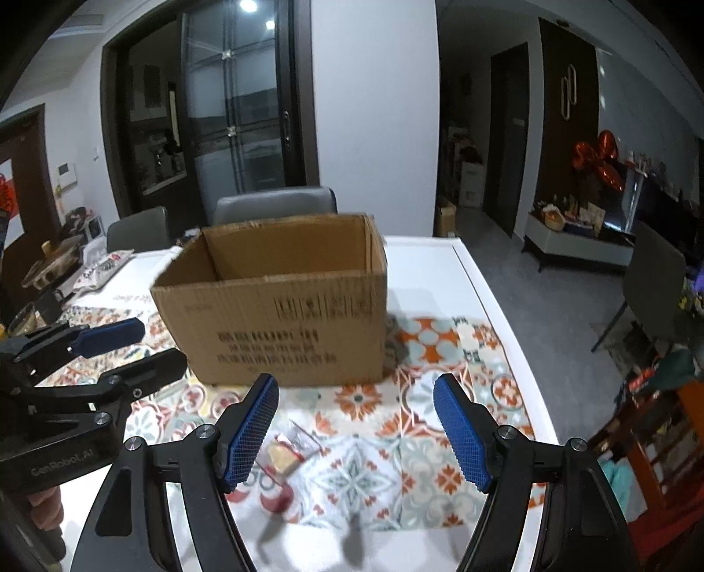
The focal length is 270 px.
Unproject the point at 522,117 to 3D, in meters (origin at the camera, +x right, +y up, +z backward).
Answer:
(1.608, 1.796, -1.787)

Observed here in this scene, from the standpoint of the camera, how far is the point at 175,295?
0.213 meters

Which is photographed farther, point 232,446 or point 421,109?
point 421,109

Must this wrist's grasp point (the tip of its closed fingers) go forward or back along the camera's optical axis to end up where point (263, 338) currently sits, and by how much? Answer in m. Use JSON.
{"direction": "forward", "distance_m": 0.120}

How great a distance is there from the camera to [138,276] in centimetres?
56.3

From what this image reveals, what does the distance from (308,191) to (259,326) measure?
1.756 ft

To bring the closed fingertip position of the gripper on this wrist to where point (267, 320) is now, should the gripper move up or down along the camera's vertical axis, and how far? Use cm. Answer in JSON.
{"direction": "up", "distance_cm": 2.1}

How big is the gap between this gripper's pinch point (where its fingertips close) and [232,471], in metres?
0.077

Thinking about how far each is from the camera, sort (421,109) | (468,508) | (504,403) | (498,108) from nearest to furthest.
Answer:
(468,508) → (504,403) → (421,109) → (498,108)

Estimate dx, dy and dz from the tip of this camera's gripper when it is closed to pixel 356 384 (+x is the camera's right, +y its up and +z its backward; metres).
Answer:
(-0.001, -0.058, -0.176)

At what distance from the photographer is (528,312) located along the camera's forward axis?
1.499m

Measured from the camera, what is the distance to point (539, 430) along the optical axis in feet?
0.758

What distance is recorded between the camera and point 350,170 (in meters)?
1.242

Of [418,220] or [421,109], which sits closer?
[421,109]

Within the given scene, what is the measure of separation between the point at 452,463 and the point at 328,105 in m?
1.387

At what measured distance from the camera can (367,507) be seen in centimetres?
19.3

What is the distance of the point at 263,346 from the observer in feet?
0.843

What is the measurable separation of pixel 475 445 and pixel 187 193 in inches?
114.18

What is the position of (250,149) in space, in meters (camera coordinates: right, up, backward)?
(-0.595, 0.867, -1.271)

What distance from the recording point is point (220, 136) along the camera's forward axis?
3.973 feet

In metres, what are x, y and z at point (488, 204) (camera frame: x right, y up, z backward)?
(1.671, 1.239, -2.974)

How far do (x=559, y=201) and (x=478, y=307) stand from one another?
2280 mm

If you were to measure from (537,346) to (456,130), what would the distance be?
325.6cm

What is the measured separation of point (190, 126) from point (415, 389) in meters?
1.793

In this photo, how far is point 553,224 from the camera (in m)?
1.637

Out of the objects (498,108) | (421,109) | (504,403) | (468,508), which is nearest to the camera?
(468,508)

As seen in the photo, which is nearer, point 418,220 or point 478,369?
point 478,369
